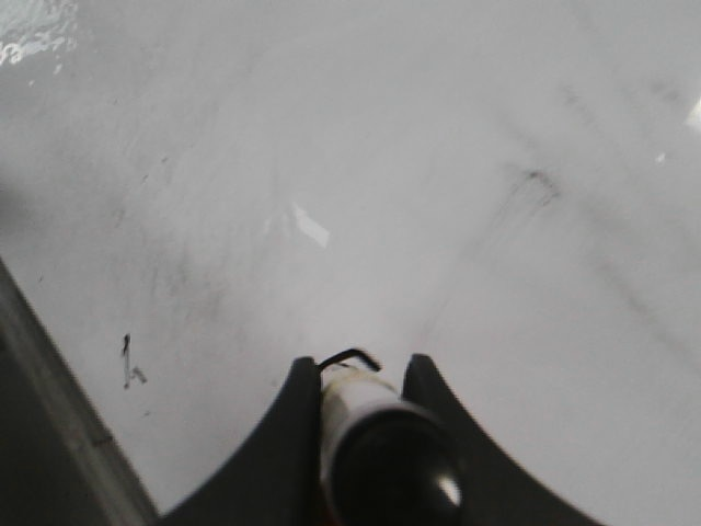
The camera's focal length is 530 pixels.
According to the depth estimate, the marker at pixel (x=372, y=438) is 7.0 centimeters from the camera.
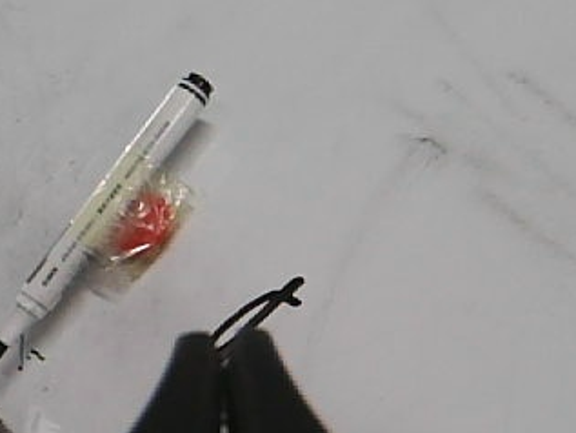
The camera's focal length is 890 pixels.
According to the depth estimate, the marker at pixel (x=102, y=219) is 37.7 centimeters from the camera.
